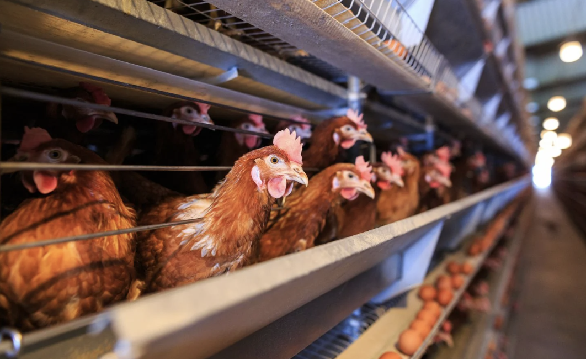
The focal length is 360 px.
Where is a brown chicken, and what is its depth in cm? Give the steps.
Location: (219, 217)
Edges: (147, 280), (301, 151)
Apparent size = sqrt((301 - 147)^2 + (280 - 151)^2) = 201 px
Real size ≈ 23.8 cm
Depth = focal length * real size / apparent size = 360 * 23.8 / 201 = 42.6 cm
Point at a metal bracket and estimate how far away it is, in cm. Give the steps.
Location: (220, 77)
Edges: (191, 79), (238, 73)
Apparent size = sqrt((238 - 191)^2 + (79 - 73)^2) = 47 px
Real size ≈ 7.5 cm
Depth = focal length * real size / apparent size = 360 * 7.5 / 47 = 57.4 cm
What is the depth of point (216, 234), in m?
0.417
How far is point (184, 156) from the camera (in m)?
0.591
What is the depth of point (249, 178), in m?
0.429
